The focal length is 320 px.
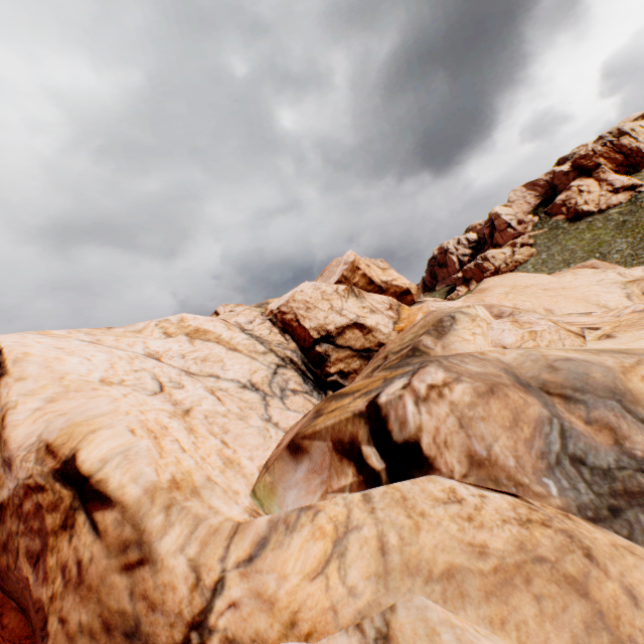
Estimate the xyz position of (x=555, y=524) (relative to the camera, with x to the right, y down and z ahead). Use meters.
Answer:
(4.29, 3.72, 5.91)

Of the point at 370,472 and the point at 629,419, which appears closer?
the point at 370,472

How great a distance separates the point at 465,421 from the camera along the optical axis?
7137 mm

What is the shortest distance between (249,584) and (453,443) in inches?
185

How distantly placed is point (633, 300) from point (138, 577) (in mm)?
30445

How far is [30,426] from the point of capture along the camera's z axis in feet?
25.6

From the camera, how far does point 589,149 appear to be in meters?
68.2

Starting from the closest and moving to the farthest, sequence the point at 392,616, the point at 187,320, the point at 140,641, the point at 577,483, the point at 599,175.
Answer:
1. the point at 392,616
2. the point at 140,641
3. the point at 577,483
4. the point at 187,320
5. the point at 599,175

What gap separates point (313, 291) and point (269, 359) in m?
5.62

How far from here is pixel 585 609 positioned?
4.90 meters

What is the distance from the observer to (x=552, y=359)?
9.17 meters

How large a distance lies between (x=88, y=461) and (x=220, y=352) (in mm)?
10042

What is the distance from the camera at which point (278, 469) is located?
8.13 m

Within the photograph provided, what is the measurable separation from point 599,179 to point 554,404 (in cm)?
8319

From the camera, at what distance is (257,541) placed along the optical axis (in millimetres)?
5723

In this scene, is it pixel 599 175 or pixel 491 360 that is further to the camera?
pixel 599 175

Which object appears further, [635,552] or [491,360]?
[491,360]

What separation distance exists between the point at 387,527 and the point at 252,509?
126 inches

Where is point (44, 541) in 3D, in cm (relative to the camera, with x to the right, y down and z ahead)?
(-582, 461, 676)

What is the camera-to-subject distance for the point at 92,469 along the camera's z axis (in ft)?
21.9

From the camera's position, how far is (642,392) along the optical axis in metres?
7.96

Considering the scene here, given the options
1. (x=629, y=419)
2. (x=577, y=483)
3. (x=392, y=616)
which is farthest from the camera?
(x=629, y=419)

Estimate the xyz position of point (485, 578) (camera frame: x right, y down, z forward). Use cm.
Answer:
(263, 411, 517)
